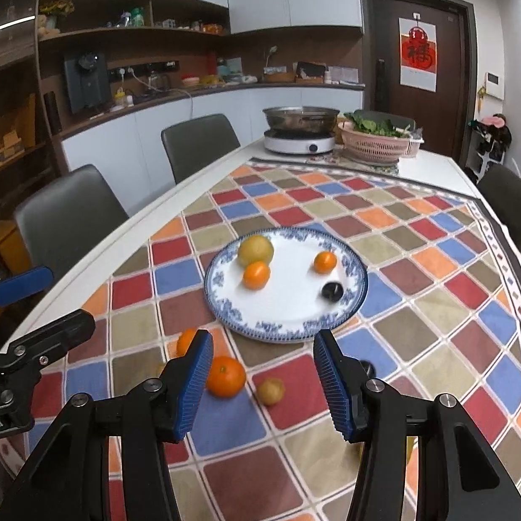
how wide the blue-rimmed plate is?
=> About 21.4 cm across.
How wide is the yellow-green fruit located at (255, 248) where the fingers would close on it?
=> Around 4.8 cm across.
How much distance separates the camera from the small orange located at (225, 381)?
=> Depth: 21.7 cm.
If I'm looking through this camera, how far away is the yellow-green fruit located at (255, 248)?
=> 34.4 cm or so.
